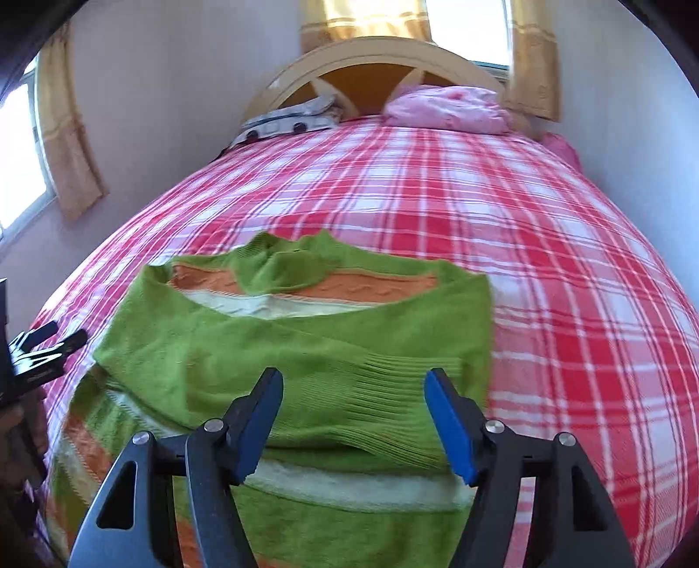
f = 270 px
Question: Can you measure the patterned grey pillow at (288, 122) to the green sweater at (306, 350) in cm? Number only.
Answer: 137.4

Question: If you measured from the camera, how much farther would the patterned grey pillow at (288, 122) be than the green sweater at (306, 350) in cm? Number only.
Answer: 94.4

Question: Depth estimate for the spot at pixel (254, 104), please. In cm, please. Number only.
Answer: 135.4

